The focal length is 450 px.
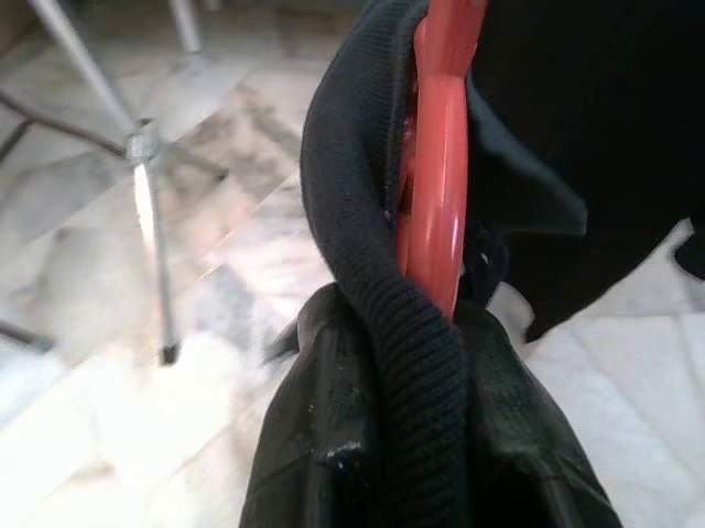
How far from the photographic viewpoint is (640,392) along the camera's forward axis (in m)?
0.798

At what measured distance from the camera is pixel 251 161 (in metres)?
1.056

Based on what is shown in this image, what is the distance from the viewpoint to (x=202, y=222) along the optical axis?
3.124 feet

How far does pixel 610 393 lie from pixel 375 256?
889 millimetres

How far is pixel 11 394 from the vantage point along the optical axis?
2.492 feet

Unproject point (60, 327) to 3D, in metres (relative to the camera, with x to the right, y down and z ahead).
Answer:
(-0.549, 0.116, 0.823)

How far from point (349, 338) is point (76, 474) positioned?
829 mm

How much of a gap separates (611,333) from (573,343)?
8.5cm

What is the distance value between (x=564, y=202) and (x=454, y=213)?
0.172 feet

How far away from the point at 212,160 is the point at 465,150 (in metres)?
1.067

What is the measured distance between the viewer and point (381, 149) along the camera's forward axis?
92 mm

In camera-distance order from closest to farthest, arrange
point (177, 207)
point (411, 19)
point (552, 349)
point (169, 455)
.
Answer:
point (411, 19) → point (169, 455) → point (552, 349) → point (177, 207)

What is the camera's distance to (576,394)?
0.793 meters

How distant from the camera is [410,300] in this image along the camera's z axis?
62mm

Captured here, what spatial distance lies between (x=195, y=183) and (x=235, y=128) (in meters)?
0.200

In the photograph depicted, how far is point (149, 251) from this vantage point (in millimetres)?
730

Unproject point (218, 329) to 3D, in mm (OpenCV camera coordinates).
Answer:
(-253, 120, 826)

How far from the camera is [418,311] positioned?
2.40 inches

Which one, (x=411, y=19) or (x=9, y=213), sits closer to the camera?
(x=411, y=19)

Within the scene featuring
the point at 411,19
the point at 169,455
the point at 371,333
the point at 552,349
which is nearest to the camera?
the point at 371,333

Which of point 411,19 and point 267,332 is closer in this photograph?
point 411,19

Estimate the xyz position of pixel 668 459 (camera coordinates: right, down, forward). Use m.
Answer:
(0.524, 0.325, 0.737)
